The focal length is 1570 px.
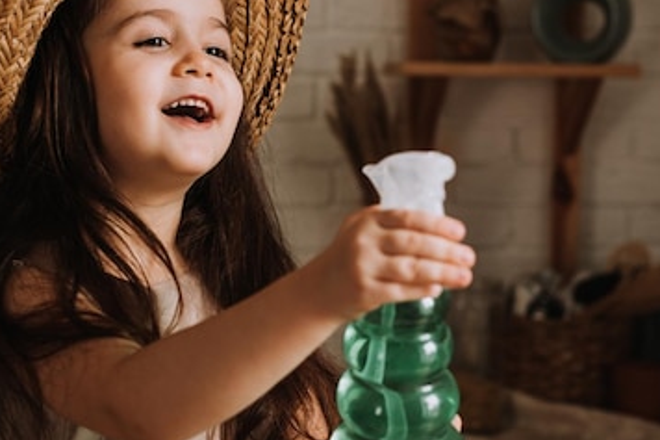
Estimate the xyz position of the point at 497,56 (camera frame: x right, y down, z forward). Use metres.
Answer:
(0.29, -0.28, 2.73)

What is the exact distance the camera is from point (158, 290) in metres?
1.31

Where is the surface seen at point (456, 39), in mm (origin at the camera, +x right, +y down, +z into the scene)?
(205, -290, 2553)

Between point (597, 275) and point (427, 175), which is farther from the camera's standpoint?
point (597, 275)

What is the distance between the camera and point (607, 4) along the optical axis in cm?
255

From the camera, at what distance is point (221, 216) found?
144 centimetres

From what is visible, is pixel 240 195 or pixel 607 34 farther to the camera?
pixel 607 34

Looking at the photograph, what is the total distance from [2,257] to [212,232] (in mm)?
252

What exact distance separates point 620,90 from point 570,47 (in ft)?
0.72

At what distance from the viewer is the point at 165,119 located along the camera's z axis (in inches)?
48.9

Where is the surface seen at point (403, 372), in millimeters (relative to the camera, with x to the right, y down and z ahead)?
(49, 101, 1051)

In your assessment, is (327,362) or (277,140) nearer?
(327,362)

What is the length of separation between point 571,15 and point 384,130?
0.40 meters

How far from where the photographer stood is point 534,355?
8.56ft

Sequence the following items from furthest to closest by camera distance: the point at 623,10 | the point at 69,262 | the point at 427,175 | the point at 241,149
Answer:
the point at 623,10
the point at 241,149
the point at 69,262
the point at 427,175

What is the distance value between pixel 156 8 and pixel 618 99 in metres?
1.62

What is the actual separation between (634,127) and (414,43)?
0.42m

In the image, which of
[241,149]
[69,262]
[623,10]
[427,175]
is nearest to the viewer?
[427,175]

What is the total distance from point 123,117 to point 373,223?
1.18ft

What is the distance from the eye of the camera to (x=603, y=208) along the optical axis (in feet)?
9.10

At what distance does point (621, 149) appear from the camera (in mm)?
2764

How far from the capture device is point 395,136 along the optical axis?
2.55 meters

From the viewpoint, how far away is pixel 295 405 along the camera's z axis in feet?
4.53
